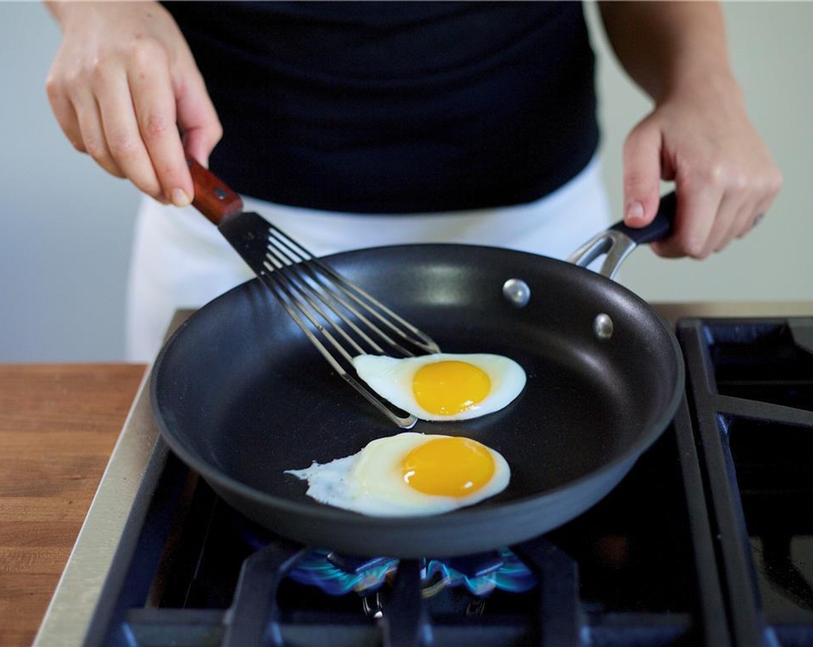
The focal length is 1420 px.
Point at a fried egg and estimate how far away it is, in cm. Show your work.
Location: (409, 475)
Opposite edges: (285, 472), (508, 469)
Size in the image = √((508 − 285)² + (472 − 469)²) = 223 px
Physical size ≈ 11.0 cm
Depth = focal length × physical size ÷ size in the image = 1420 × 11.0 ÷ 223 = 70.0 cm
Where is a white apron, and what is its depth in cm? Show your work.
Location: (217, 270)
Opposite edges: (129, 276), (607, 204)
Size in the image = √((607 − 129)² + (276 − 204)²) = 483 px
Physical size ≈ 35.9 cm
Depth = focal length × physical size ÷ size in the image = 1420 × 35.9 ÷ 483 = 105.5 cm
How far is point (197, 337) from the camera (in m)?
0.765
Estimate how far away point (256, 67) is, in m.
0.983
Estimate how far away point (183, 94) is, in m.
0.848
